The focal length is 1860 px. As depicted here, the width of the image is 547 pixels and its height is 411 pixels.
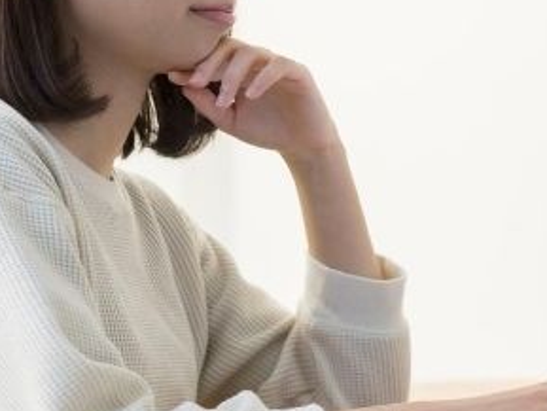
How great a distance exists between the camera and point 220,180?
3.45 m

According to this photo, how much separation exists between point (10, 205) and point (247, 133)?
0.40 m

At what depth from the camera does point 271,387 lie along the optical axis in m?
1.50

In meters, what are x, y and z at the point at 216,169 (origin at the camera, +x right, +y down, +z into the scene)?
(-0.10, -0.07, 3.45)

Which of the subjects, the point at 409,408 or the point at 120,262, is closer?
the point at 409,408

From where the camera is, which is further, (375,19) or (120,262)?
(375,19)

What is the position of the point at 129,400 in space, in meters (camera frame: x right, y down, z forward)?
(-0.08, 0.12, 1.11)

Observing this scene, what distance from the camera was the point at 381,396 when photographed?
1.52 metres

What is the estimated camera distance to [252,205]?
11.0 feet

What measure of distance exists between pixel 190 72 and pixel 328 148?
0.15m

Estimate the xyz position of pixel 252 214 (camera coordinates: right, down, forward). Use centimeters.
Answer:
(-4, 2, 336)

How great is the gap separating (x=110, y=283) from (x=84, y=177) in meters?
0.10

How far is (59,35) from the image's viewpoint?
1407 millimetres

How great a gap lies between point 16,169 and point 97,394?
0.19 meters

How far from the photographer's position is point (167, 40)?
4.60 ft

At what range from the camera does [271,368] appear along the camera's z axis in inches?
60.1

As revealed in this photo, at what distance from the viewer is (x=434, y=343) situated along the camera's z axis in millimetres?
2808

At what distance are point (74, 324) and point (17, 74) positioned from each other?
0.95 ft

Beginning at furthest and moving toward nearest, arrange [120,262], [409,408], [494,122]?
[494,122] > [120,262] > [409,408]

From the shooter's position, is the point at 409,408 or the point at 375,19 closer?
the point at 409,408

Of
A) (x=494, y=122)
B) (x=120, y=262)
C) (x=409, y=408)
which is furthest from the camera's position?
(x=494, y=122)

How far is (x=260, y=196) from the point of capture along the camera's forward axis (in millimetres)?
3332

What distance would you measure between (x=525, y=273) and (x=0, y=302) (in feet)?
4.91
